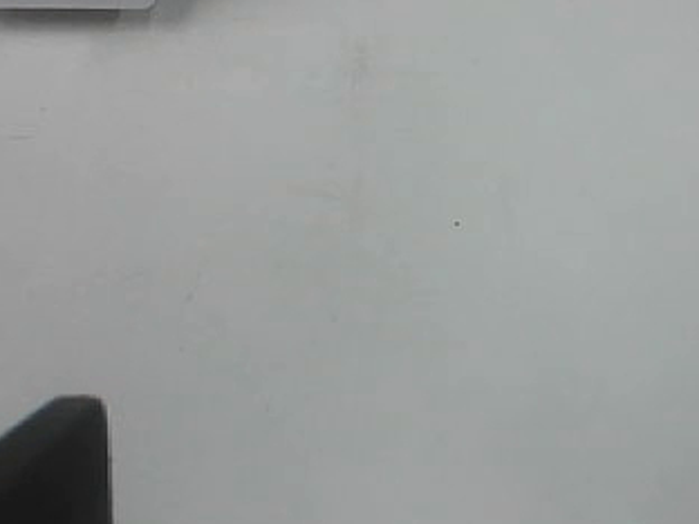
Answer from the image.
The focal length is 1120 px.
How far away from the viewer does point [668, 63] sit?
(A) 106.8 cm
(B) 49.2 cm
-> B
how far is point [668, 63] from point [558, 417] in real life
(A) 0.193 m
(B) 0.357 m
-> A
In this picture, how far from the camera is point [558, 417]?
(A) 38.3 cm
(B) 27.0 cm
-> A
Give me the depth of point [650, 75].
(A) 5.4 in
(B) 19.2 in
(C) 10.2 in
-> B
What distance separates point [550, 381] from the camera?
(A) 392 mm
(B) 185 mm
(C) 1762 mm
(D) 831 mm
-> A
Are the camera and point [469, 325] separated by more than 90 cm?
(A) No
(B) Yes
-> A
